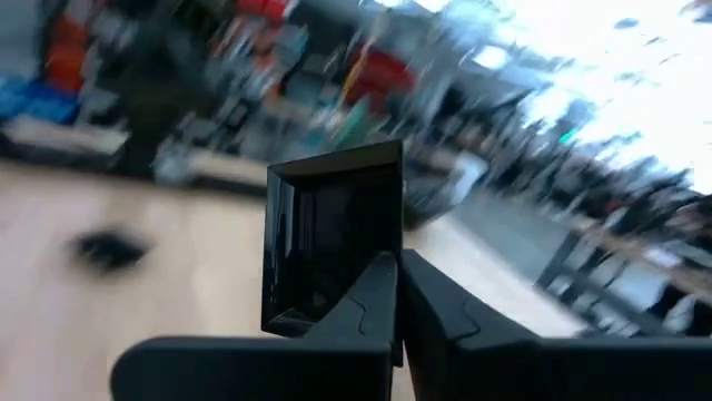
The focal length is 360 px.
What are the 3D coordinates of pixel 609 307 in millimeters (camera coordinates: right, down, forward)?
(1678, 700, 2372)

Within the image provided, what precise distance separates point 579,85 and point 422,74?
1.752 m

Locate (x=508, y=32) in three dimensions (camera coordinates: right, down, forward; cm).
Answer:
(177.0, -198.6, 416.9)

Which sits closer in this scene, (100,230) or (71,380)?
(71,380)

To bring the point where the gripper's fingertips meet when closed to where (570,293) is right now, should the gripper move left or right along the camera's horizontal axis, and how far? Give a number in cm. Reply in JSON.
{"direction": "right", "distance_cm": 164.9}

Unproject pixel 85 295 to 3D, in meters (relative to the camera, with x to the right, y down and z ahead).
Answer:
(-0.257, 0.087, 0.335)

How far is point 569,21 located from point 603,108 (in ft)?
3.438

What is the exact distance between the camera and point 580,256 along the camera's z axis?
8.997 ft

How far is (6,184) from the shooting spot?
0.429 metres

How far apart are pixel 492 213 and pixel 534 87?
1.568 m

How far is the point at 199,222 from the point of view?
1.721ft

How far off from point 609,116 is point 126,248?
4.587m

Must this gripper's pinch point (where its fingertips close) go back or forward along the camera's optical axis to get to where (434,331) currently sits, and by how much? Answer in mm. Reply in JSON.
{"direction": "back", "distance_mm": 41}

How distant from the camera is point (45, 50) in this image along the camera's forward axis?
6.320ft

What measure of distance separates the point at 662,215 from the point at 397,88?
282.9 cm

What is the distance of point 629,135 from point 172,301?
14.677ft

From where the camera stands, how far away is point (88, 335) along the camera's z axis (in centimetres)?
30.1

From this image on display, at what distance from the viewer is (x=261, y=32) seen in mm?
2019

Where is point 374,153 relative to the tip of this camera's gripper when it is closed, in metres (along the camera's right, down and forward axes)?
(-0.005, -0.036, 0.016)

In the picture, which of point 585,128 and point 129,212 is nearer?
point 129,212

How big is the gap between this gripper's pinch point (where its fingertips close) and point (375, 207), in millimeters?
25

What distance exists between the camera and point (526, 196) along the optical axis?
13.946 feet

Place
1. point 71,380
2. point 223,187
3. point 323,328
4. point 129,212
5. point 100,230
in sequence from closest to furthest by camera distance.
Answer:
point 323,328
point 71,380
point 100,230
point 129,212
point 223,187

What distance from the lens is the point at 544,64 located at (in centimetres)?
414.1

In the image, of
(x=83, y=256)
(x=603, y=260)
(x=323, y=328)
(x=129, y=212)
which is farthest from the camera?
(x=603, y=260)

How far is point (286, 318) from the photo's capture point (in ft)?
0.438

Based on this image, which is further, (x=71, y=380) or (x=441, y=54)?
(x=441, y=54)
